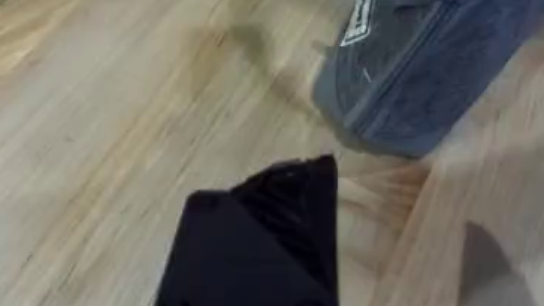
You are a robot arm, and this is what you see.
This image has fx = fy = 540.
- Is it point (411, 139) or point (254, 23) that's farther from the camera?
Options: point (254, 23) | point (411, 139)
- point (254, 23)
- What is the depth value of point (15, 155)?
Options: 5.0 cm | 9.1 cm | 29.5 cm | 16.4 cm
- 29.5 cm
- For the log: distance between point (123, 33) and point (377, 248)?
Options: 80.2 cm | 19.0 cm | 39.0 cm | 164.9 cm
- 19.0 cm
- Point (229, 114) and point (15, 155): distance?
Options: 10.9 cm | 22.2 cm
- 10.9 cm
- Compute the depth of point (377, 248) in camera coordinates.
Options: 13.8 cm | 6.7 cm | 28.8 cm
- 28.8 cm
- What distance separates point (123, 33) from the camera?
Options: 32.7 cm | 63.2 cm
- 32.7 cm
